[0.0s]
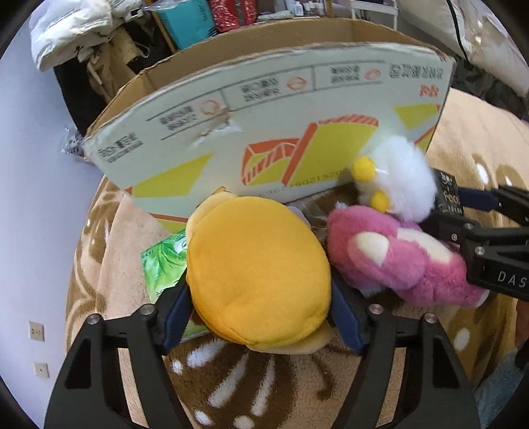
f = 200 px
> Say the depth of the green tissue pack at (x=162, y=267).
roughly 4.9 inches
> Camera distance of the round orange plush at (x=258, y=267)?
roughly 3.6 inches
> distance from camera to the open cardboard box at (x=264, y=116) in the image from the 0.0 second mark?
roughly 3.5 inches
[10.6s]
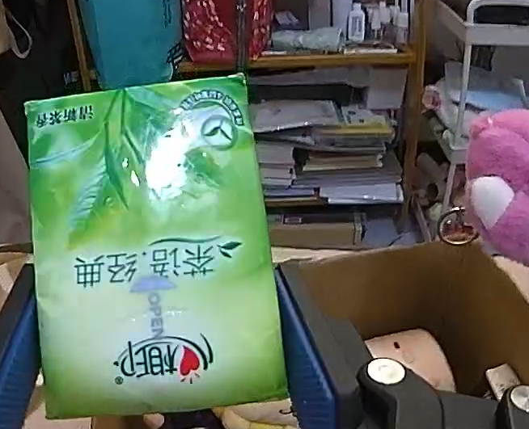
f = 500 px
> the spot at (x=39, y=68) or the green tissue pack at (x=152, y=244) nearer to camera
the green tissue pack at (x=152, y=244)
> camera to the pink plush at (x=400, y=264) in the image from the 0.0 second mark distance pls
roughly 3.1 inches
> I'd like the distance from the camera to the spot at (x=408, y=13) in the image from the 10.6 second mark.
roughly 36.9 inches
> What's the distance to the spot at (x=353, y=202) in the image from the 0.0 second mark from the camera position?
roughly 6.0 inches
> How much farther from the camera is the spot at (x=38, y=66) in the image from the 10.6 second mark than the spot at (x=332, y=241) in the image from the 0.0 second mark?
33.3 inches
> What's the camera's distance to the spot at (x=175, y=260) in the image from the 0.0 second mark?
roughly 4.9 inches
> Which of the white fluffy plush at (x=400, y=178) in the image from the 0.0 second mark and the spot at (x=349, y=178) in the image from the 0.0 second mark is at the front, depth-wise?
the white fluffy plush at (x=400, y=178) in the image from the 0.0 second mark
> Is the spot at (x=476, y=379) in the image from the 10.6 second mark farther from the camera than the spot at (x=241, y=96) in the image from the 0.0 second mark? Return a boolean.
true
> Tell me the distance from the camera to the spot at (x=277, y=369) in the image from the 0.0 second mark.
roughly 4.4 inches
